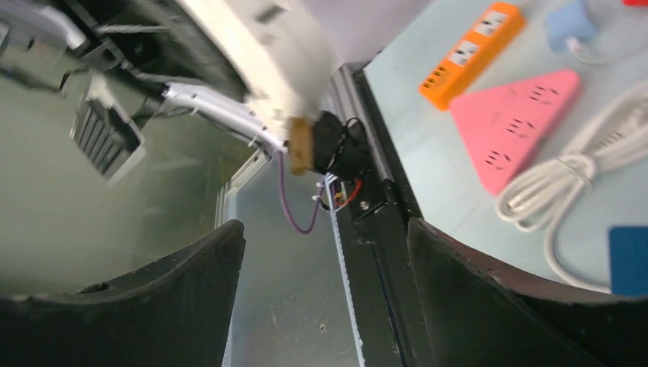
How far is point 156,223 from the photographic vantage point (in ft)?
5.091

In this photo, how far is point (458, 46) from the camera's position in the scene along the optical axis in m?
0.478

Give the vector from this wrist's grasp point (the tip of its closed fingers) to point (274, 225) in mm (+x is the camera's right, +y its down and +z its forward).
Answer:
(-116, 75, 589)

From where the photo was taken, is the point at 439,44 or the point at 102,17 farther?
the point at 439,44

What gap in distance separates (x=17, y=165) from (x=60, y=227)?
26.4 cm

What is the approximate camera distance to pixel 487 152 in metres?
0.377

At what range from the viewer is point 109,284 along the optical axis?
74 millimetres

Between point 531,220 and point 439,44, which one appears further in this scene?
point 439,44

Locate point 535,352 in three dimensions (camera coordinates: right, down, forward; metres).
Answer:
(0.039, 0.031, 0.061)

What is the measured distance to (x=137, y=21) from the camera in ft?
0.421

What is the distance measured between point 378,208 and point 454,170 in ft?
0.419

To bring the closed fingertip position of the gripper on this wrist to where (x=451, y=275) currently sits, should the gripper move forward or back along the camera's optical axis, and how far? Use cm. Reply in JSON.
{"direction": "back", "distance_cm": 5.3}

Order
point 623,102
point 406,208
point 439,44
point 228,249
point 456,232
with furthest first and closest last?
point 439,44, point 406,208, point 456,232, point 623,102, point 228,249

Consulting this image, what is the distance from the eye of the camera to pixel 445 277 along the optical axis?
101 millimetres

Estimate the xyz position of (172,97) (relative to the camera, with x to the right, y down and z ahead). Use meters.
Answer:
(-0.227, -0.128, 0.480)

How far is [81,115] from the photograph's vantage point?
755mm

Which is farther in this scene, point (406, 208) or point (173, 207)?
point (173, 207)

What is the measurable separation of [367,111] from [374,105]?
16 mm

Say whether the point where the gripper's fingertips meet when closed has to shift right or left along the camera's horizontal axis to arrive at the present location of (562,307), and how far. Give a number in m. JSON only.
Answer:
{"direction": "right", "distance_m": 0.037}

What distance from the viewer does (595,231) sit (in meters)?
0.303

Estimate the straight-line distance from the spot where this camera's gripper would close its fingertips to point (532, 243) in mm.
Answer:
289

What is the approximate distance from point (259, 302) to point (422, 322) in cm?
38.2

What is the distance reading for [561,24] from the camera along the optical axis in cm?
37.6

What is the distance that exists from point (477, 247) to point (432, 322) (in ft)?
0.990

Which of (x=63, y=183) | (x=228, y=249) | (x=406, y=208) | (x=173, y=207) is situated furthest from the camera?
(x=173, y=207)

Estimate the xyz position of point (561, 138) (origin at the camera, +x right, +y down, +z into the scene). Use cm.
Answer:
(25.6, -5.1, 35.5)

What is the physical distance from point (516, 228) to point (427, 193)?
0.427ft
